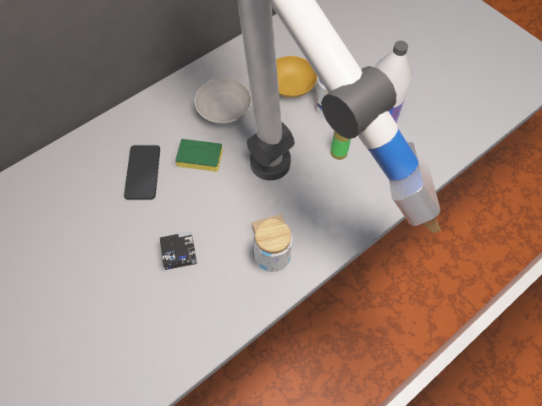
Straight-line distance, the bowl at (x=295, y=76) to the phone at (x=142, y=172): 0.5 meters.
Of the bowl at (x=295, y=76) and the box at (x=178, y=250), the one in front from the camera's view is the box.
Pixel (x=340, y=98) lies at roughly 0.8 meters from the camera.
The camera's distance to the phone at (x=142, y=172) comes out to 1.4 meters.
